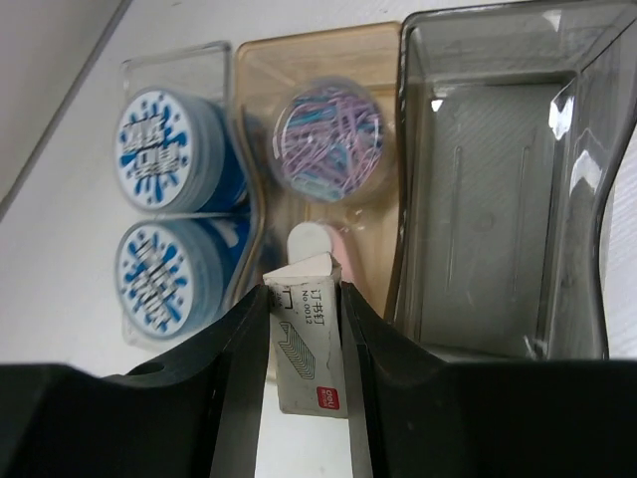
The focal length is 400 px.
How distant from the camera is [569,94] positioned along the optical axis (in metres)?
0.185

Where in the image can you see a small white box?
(309, 344)

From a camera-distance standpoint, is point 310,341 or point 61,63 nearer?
point 310,341

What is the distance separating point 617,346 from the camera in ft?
0.613

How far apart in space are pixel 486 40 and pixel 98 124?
294mm

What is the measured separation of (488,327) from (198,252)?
0.155 metres

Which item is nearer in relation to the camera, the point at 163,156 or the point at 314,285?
the point at 314,285

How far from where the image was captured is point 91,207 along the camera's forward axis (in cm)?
32.8

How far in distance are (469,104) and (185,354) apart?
187 mm

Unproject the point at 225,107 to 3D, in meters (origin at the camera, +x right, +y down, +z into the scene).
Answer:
(-0.045, -0.064, 0.186)

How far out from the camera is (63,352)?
0.359m

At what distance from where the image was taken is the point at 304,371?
14.3 cm

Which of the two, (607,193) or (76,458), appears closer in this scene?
(76,458)

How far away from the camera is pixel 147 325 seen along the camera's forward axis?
0.208 m

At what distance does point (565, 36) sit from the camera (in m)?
0.151

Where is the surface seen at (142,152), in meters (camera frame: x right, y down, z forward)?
(-0.091, -0.045, 0.200)

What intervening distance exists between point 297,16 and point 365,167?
0.127 meters

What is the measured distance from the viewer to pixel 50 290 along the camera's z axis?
359 millimetres
